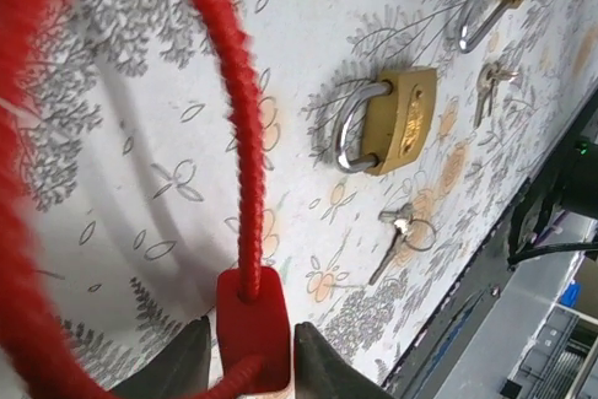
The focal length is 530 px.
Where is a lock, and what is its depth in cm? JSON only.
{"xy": [399, 96], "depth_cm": 18.0}
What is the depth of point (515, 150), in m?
0.363
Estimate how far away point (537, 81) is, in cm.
33.9
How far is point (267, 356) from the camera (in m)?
0.134
